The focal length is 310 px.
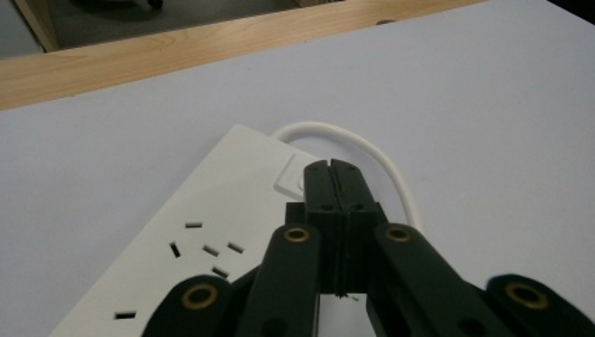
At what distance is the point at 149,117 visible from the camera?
0.22 m

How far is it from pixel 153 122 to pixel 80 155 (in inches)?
1.92

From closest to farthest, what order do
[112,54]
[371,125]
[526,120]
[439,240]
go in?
[439,240] → [371,125] → [526,120] → [112,54]

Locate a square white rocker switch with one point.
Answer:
(289, 174)

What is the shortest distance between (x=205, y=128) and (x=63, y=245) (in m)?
0.11

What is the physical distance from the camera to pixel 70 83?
0.26 metres

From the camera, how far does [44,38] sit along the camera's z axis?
1.10m

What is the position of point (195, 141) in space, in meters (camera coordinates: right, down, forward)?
(-0.070, -0.019, 0.208)

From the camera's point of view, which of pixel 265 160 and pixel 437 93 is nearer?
pixel 265 160

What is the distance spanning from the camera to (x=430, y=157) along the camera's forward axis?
0.735 ft

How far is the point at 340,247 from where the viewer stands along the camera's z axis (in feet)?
0.26

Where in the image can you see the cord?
(369,148)

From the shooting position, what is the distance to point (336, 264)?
0.262ft

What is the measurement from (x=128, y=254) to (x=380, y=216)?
0.11 m

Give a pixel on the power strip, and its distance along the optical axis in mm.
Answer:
(211, 211), 150 mm

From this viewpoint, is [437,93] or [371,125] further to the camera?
[437,93]

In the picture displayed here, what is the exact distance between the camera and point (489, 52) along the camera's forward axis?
32.9 cm

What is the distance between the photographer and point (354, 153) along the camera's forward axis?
218 mm

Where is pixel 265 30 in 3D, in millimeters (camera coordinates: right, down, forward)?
(-36, -157, 344)

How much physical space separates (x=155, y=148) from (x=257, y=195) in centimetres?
8.9
